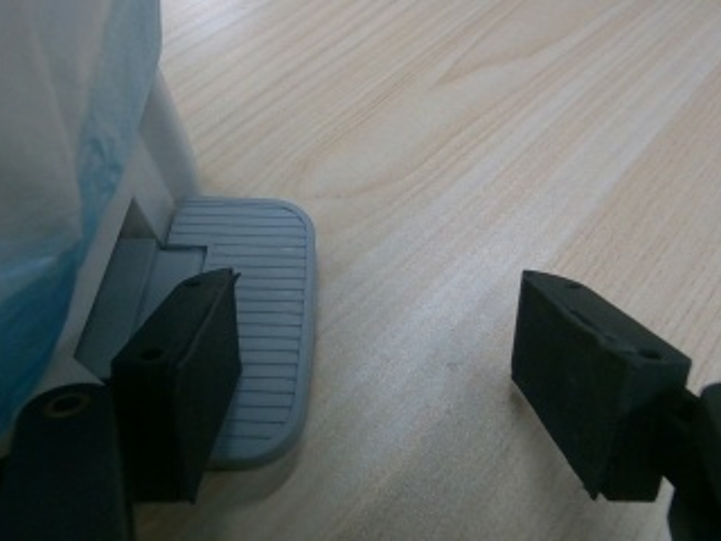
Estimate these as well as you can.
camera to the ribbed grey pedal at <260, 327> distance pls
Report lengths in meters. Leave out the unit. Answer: 0.112
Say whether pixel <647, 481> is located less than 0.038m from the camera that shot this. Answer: no
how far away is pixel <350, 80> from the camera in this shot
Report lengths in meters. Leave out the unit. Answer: 0.182
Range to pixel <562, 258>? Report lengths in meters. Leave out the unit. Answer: 0.130
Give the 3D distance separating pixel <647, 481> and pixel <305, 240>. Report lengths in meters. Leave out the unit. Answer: 0.086
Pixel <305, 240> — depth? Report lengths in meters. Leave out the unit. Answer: 0.125
